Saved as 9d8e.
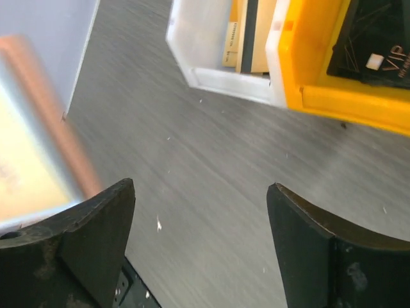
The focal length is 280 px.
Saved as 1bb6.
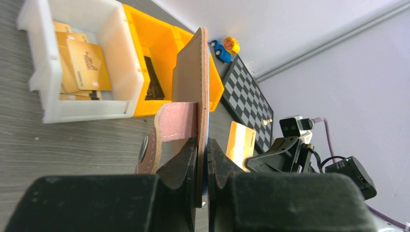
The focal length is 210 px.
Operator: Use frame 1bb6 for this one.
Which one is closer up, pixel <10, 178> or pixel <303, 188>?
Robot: Comparing how far pixel <10, 178> and pixel <303, 188> are from the camera, the nearer is pixel <303, 188>.
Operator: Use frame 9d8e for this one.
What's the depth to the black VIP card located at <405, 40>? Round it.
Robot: The black VIP card located at <405, 40> has a depth from the camera of 21cm.
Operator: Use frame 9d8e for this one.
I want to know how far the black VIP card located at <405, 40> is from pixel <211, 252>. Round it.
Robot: The distance separating the black VIP card located at <405, 40> and pixel <211, 252> is roughly 29cm.
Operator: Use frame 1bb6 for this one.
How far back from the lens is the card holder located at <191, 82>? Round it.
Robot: In camera coordinates, the card holder located at <191, 82> has a depth of 13cm.
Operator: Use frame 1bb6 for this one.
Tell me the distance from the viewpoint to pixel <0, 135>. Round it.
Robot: Pixel <0, 135> lies at roughly 23cm from the camera.
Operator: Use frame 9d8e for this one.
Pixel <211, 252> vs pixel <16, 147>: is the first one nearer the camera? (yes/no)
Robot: No.
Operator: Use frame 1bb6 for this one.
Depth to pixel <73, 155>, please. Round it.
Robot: The camera sees pixel <73, 155> at a depth of 27cm.
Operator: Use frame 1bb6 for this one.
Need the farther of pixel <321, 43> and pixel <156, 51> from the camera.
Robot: Depth comparison of pixel <321, 43> and pixel <156, 51>: the farther is pixel <321, 43>.
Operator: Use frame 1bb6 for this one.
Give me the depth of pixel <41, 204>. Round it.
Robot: In camera coordinates, pixel <41, 204> has a depth of 3cm.
